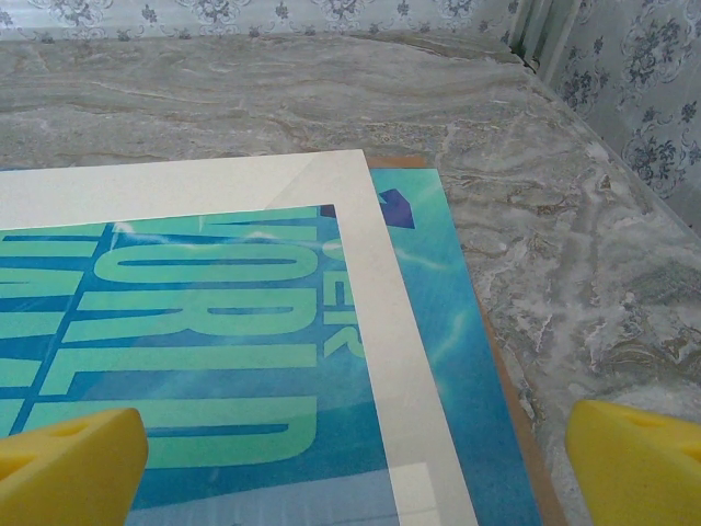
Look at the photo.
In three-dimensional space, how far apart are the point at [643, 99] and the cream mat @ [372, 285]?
It's about 11.6 inches.

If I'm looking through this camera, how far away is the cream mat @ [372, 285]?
Approximately 8.0 inches.

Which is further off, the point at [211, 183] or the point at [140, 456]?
I'd go with the point at [211, 183].

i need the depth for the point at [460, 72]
Looks like 14.2 inches.

